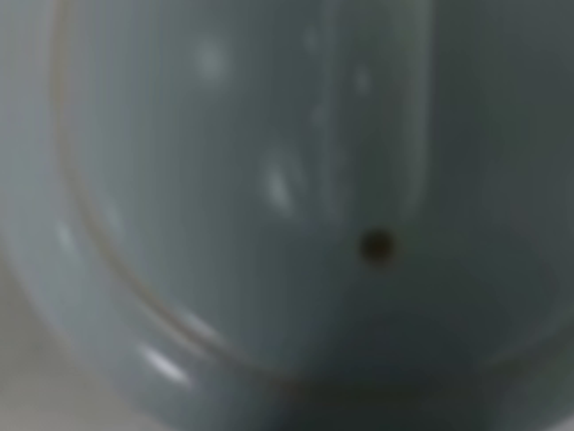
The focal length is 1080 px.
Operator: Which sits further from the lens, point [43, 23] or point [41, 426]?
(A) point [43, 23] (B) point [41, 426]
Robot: (B) point [41, 426]
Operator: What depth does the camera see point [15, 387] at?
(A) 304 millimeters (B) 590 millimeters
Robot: (A) 304 millimeters
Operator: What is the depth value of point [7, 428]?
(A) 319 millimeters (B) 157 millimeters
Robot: (A) 319 millimeters
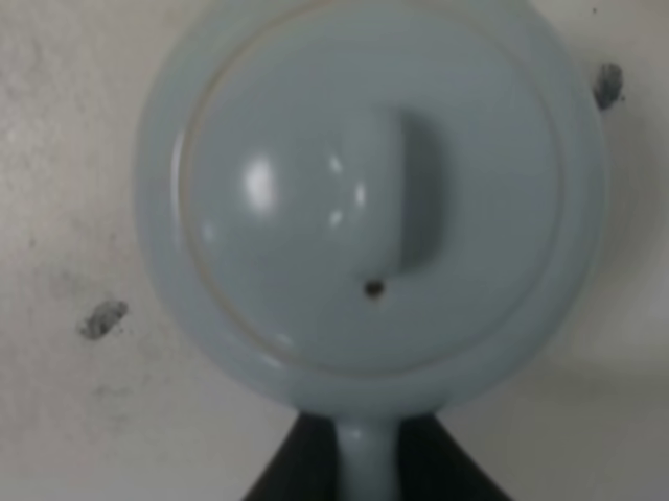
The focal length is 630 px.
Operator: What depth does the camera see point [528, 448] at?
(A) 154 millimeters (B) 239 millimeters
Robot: (A) 154 millimeters
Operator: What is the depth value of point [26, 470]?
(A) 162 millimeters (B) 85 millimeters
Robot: (A) 162 millimeters
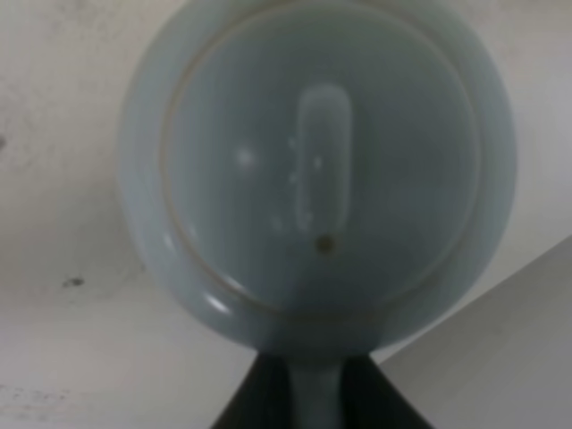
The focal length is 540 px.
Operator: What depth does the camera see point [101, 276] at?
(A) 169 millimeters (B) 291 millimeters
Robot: (B) 291 millimeters
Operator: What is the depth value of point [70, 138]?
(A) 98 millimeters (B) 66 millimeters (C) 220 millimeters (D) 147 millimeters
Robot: (C) 220 millimeters
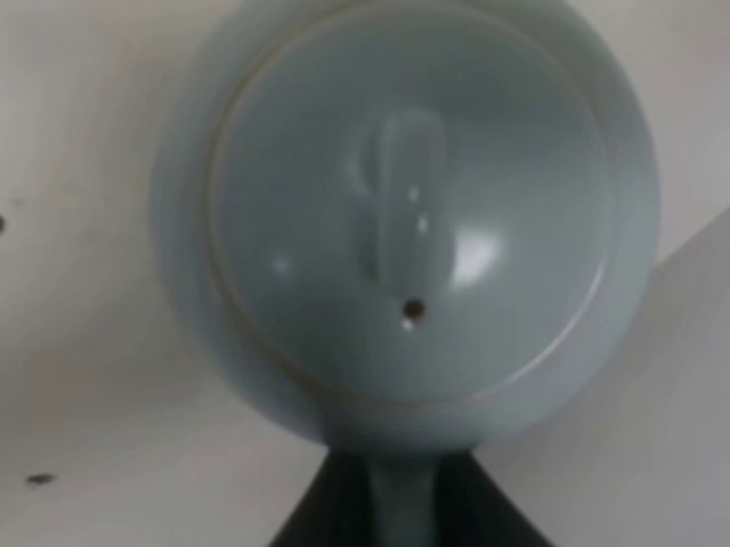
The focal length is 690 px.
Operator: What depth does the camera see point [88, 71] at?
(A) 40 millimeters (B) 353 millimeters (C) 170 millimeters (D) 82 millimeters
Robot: (C) 170 millimeters
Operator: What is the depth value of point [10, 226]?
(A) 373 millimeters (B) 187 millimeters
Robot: (B) 187 millimeters
